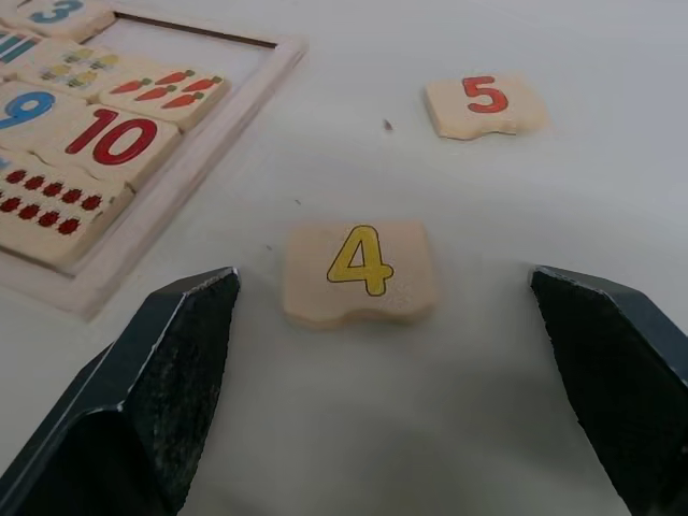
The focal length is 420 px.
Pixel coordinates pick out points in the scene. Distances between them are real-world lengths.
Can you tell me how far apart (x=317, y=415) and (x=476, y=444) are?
32 mm

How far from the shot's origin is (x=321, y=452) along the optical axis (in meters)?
0.08

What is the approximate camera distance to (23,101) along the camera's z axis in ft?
0.45

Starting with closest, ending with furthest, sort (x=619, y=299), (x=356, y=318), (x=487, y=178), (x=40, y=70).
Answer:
(x=619, y=299)
(x=356, y=318)
(x=487, y=178)
(x=40, y=70)

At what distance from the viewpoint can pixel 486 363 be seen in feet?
0.30

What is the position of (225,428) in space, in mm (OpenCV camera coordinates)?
(-24, 34, 83)

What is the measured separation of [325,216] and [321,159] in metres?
0.02

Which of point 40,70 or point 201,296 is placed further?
point 40,70

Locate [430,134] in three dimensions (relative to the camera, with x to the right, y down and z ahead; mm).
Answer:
(27, -38, 134)

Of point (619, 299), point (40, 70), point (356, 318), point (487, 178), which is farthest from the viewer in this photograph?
point (40, 70)

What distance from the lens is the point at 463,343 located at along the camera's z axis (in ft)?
0.31

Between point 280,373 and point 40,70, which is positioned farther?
point 40,70

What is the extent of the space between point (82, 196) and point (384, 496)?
106 millimetres

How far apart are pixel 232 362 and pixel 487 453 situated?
0.06 meters

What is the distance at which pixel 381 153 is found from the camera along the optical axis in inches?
5.10

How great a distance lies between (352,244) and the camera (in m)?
0.11

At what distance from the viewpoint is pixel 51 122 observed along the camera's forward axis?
5.19 inches

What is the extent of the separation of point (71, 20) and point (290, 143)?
0.381 feet

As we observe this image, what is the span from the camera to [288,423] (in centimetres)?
8.4

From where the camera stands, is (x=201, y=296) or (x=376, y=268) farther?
(x=376, y=268)

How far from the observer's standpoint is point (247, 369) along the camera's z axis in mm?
91

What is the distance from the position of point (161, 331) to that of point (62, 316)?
0.05 m

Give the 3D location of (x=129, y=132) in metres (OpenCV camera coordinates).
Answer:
(-0.066, -0.038, 0.129)
